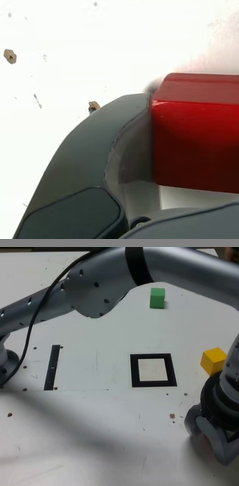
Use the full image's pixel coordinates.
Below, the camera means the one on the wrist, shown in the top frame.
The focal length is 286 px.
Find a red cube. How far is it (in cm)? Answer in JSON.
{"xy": [205, 133], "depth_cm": 10.7}
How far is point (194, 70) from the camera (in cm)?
13.9
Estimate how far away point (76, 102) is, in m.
0.163
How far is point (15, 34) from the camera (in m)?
0.153
